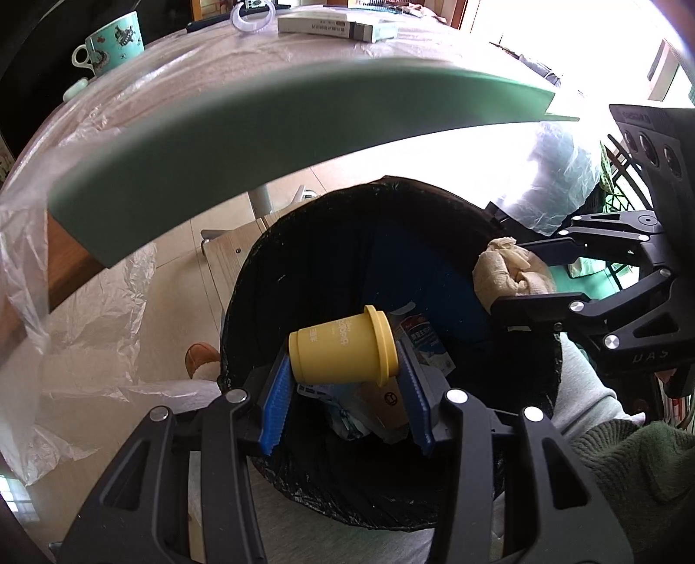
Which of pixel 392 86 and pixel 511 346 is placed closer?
pixel 392 86

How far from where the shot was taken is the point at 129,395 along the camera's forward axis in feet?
0.565

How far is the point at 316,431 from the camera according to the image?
218 millimetres

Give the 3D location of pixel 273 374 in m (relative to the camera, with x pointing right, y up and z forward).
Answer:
(-0.026, -0.033, 0.089)

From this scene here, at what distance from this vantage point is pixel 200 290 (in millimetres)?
830

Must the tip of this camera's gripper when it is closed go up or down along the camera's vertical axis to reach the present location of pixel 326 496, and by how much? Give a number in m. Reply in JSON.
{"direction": "down", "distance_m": 0.083}

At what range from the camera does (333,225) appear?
0.191 m

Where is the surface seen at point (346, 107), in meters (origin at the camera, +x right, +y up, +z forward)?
(0.001, 0.058, 0.074)

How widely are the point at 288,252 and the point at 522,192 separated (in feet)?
1.540

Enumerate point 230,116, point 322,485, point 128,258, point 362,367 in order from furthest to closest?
point 128,258, point 322,485, point 362,367, point 230,116

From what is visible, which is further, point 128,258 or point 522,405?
point 128,258

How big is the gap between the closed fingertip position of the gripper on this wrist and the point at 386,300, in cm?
15.8

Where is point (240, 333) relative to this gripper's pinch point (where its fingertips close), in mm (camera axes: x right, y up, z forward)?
(-60, 6, 15)

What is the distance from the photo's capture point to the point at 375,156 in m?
1.232

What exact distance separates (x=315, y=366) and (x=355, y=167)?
4.047 feet

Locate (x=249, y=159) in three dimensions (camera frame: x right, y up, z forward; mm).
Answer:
(-29, 38, 72)

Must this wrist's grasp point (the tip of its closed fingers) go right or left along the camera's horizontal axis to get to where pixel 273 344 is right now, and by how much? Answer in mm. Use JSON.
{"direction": "left", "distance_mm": 50}

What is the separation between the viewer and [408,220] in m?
0.207

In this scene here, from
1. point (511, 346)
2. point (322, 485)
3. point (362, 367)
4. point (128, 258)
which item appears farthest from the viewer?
point (128, 258)

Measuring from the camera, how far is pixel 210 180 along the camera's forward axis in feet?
0.229

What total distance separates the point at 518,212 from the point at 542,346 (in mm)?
389

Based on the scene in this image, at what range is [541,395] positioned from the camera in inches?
5.47

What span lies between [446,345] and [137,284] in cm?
50.1

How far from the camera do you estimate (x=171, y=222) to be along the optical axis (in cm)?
7.2

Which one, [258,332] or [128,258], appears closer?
[258,332]

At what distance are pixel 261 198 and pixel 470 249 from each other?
1.883ft

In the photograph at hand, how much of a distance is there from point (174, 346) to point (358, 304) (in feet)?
2.473
